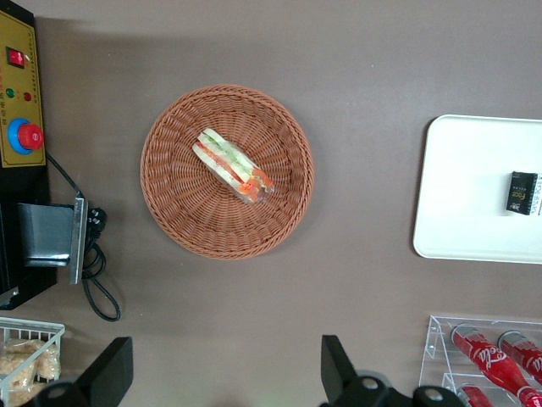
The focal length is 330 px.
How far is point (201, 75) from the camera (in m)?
0.580
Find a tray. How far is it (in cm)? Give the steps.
Location: (466, 186)
Endpoints: (476, 260), (484, 117)
Size in the image = √((484 − 476)² + (260 − 117)²) = 143 px
Physical size ≈ 26.8 cm
Distance from the camera = focal length × physical size / size in the image = 330 × 26.8 / 143 = 61.8 cm
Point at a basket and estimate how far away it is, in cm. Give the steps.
Location: (183, 211)
Endpoints: (226, 85), (226, 259)
Size in the image = 259 − 85 = 174 px
Physical size ≈ 29.4 cm
Distance from the camera = focal length × physical size / size in the image = 330 × 29.4 / 174 = 55.8 cm
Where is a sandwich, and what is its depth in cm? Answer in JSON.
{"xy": [231, 164], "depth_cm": 50.1}
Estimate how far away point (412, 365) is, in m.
0.670
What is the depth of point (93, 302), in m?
0.650
